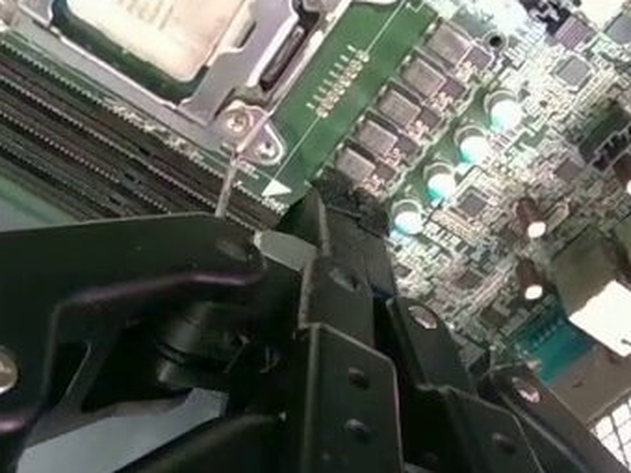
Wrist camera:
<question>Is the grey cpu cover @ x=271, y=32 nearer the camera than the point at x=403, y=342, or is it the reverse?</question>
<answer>the point at x=403, y=342</answer>
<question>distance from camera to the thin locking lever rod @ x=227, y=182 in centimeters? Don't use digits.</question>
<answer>twenty-two centimetres</answer>
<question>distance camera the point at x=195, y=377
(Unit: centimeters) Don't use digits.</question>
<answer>eleven centimetres</answer>
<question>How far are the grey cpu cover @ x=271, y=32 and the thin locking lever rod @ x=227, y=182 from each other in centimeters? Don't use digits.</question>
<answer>five centimetres</answer>
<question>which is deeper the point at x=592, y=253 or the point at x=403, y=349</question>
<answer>the point at x=592, y=253</answer>
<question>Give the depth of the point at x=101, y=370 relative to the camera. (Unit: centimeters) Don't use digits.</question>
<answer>ten centimetres</answer>
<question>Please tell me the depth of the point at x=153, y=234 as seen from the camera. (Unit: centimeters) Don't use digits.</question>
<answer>ten centimetres</answer>
